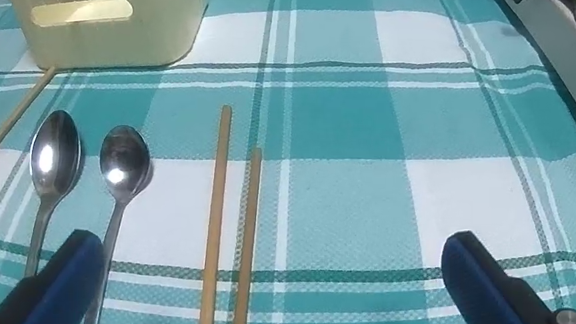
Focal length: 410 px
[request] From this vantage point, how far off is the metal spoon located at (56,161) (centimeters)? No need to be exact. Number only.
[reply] 24
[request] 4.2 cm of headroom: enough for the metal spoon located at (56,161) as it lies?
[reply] yes
